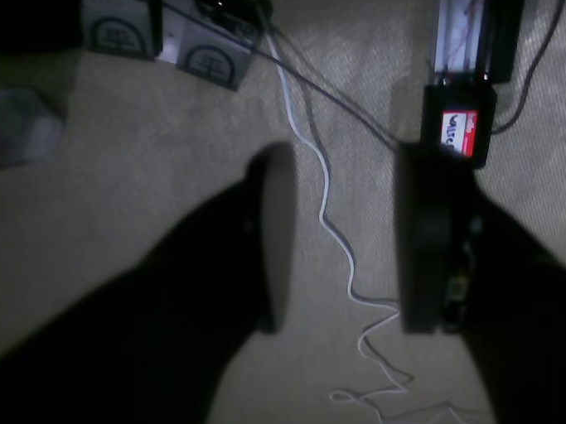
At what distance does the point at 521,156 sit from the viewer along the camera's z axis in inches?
15.49

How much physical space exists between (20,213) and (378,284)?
14.55 inches

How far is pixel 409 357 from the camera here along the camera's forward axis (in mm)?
549

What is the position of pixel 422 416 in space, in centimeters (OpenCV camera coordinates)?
(19.7, 29.0, 62.3)

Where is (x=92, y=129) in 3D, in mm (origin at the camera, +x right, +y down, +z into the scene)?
(-163, -72, 421)

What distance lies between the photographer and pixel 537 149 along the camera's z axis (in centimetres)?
38.6

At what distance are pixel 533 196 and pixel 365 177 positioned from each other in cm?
17.1

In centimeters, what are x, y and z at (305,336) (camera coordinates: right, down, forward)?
(2.9, 14.9, 54.9)

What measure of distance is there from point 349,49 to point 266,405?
0.503 metres

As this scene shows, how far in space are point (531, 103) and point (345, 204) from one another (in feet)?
0.630

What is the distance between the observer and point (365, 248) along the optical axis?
46.2cm

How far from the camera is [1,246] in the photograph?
52.3 centimetres

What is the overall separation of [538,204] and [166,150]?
0.361 meters

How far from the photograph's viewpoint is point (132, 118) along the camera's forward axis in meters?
0.408

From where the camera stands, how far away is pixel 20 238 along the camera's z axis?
1.680 feet

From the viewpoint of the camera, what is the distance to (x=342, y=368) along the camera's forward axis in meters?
0.579

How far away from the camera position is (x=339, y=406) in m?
0.632

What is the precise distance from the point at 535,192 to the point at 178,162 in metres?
0.343
